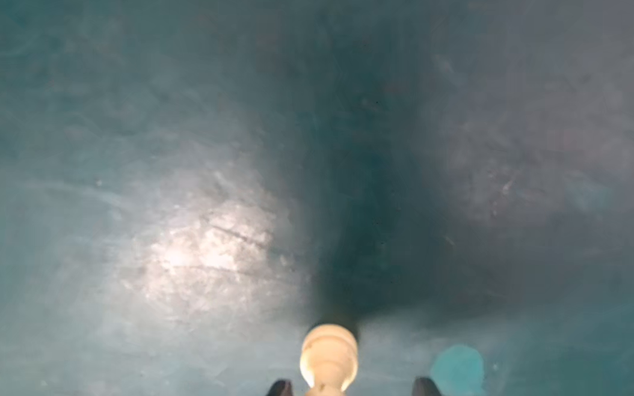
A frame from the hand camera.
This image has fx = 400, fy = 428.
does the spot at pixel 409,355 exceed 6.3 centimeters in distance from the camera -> yes
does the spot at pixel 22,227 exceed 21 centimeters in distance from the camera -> no
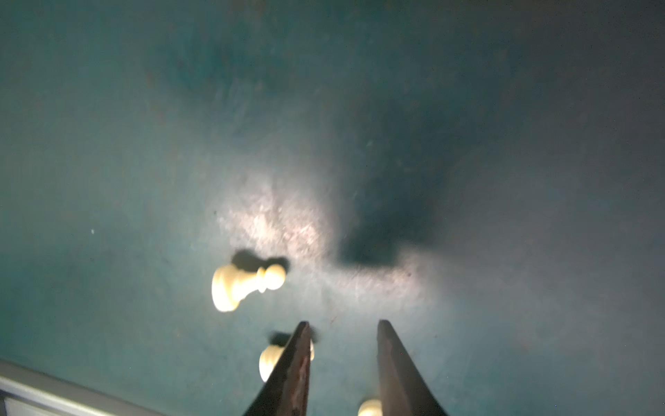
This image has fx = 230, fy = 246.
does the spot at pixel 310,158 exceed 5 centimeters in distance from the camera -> yes
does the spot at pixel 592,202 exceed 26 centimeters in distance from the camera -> no
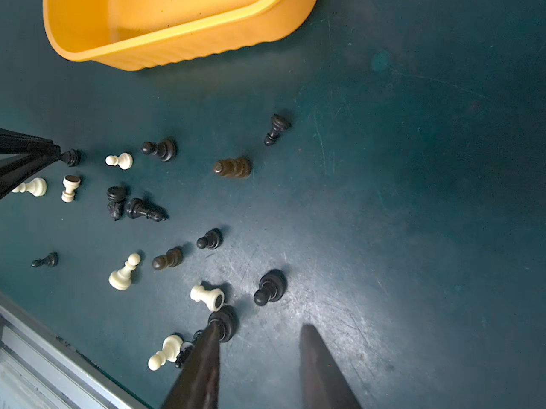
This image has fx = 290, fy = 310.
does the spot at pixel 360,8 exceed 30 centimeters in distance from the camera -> no
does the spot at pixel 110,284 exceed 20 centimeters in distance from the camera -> yes
